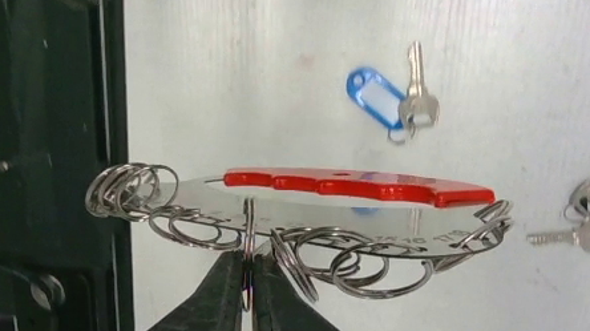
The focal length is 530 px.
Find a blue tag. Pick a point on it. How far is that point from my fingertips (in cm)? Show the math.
Where the fingertips would meet: at (247, 265), depth ≈ 14.9 cm
Blue tag: at (371, 91), depth ≈ 33.3 cm
Forward = object depth - fingertip depth = 33.3 - 14.9 = 18.4 cm
Right of the fingertips ≈ 7.5 cm
Down from the fingertips ≈ -8.7 cm
Distance = √(forward² + right² + down²) = √(18.4² + 7.5² + (-8.7)²) = 21.7 cm
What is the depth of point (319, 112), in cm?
34.5
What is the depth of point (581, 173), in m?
0.33
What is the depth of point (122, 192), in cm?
17.6
